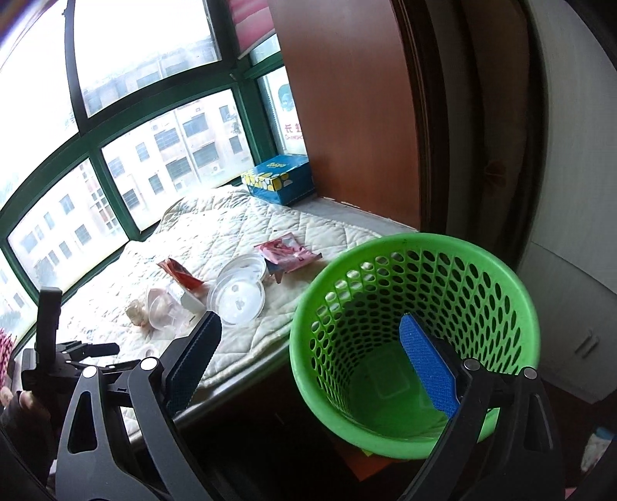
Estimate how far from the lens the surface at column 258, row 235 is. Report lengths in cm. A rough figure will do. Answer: 52 centimeters.
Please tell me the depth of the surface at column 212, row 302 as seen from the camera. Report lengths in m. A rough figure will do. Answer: 0.36 meters.
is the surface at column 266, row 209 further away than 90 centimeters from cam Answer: No.
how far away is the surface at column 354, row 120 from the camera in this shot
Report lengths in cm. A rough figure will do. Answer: 37 centimeters.
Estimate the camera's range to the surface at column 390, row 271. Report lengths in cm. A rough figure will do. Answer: 33 centimeters.
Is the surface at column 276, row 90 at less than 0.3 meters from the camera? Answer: No.
